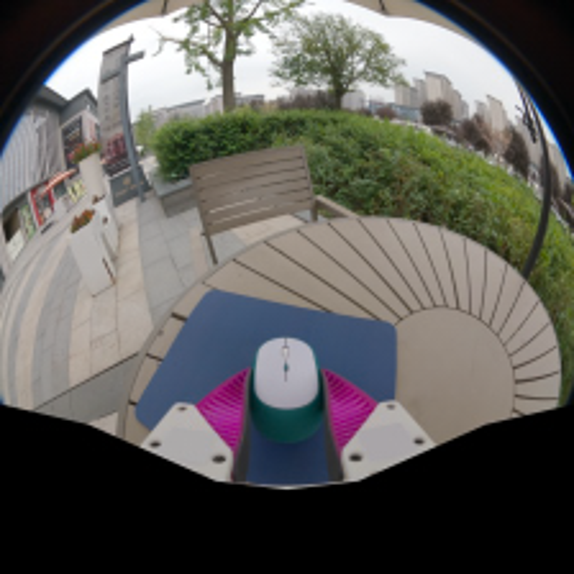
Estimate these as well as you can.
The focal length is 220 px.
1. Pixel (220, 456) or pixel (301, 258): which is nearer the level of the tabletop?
Pixel (301, 258)
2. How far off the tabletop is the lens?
219 mm
